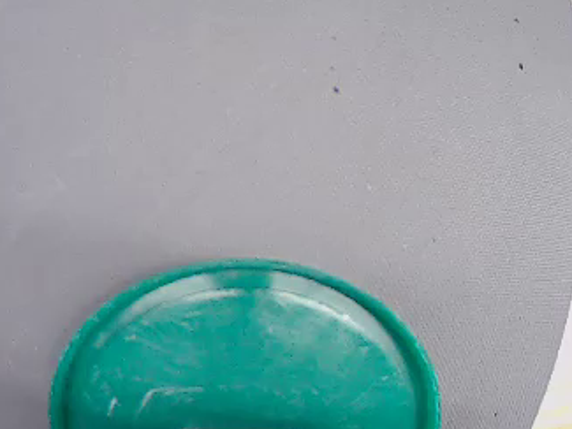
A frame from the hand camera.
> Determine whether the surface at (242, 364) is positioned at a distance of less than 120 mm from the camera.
Yep.
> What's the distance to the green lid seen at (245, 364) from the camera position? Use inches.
Around 3.7 in.
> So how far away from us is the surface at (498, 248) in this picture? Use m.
Around 0.102 m.
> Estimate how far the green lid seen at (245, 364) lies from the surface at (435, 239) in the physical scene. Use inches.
Around 1.8 in.
